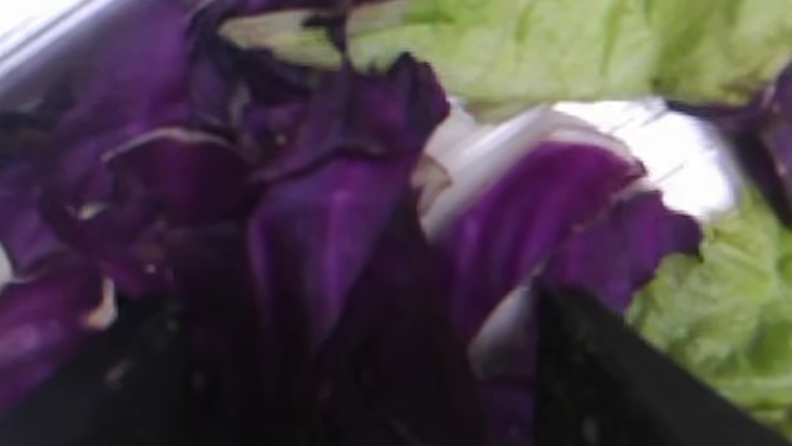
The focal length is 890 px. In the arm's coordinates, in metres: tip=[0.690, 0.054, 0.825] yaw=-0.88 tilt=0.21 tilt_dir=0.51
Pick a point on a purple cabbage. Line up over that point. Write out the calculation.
Purple cabbage: pixel (322, 191)
Spot straight below the gripper: (365, 353)
Gap right in the image ≈ -0.006 m
Gap up in the image ≈ 0.023 m
Image right, in the arm's axes = (cos(yaw), sin(yaw)) = (cos(-0.88), sin(-0.88)) = (0.637, -0.771)
Image up, in the arm's axes = (-sin(yaw), cos(yaw)) = (0.771, 0.637)
Move = gap right × image right + gap up × image up = -0.006 × (0.637, -0.771) + 0.023 × (0.771, 0.637) = (0.014, 0.019) m
New position = tip + move = (0.690, 0.054) + (0.014, 0.019) = (0.704, 0.073) m
Length of the move = √(0.014² + 0.019²) = 0.024 m
Lined up before moving (within 0.02 m)? 0.024 ≥ 0.02, so no
